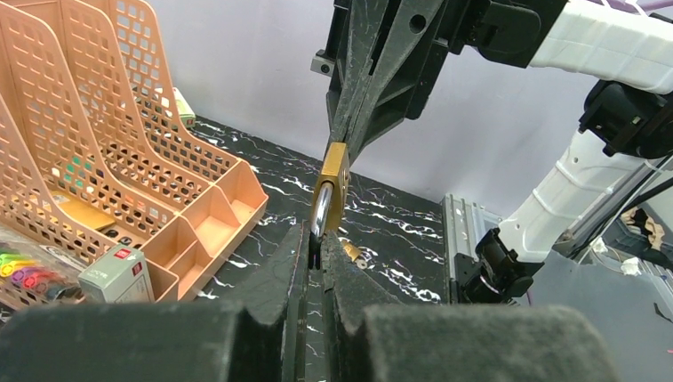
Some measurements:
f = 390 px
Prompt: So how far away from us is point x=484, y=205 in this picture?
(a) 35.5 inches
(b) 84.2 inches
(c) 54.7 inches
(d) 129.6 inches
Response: a

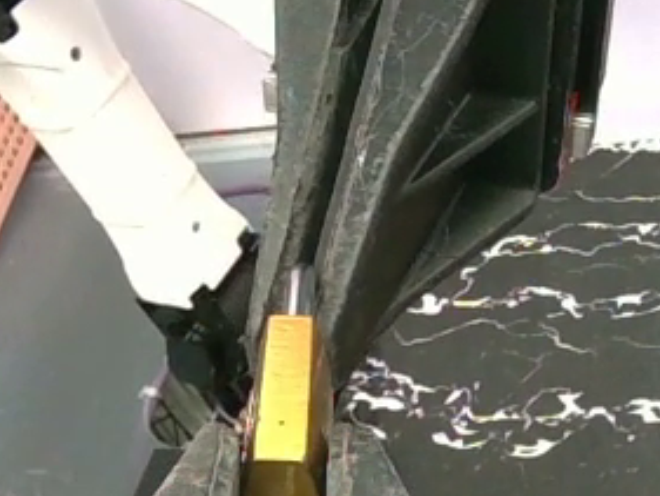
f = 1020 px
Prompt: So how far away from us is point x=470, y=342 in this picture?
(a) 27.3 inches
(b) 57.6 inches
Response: a

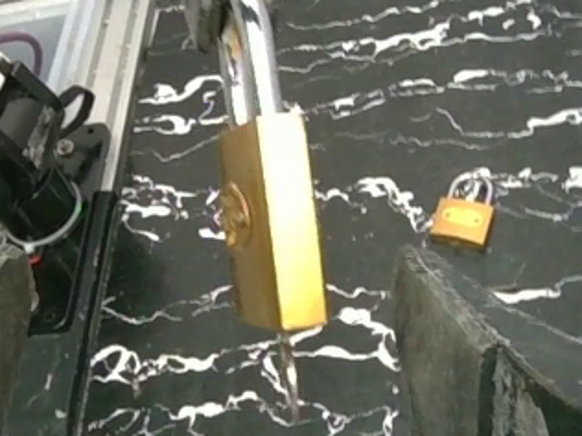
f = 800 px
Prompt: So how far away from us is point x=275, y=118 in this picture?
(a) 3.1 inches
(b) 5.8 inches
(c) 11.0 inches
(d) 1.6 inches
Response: b

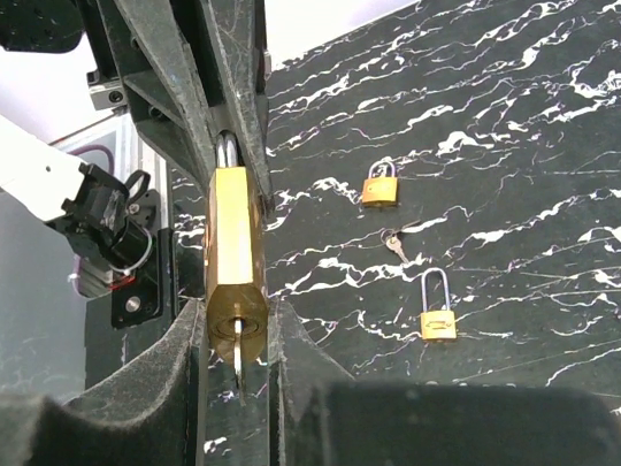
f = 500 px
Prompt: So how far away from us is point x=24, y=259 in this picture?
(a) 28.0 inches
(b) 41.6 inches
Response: a

